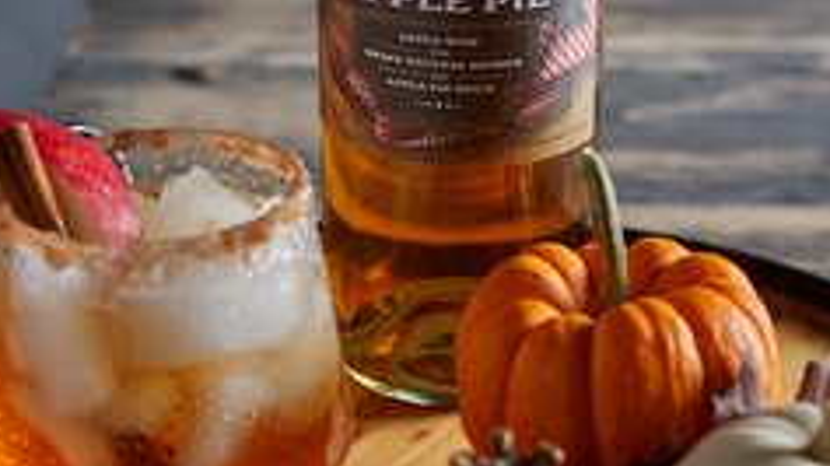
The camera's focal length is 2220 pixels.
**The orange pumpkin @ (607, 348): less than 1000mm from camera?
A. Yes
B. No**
A

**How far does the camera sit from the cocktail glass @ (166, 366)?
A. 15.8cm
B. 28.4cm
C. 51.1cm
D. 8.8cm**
C

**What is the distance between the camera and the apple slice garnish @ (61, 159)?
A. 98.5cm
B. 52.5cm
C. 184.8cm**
B

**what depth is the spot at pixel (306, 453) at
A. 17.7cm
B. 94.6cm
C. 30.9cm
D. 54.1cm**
D

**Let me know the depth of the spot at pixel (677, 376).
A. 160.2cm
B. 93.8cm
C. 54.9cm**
C

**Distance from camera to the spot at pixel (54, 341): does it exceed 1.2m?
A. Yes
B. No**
B

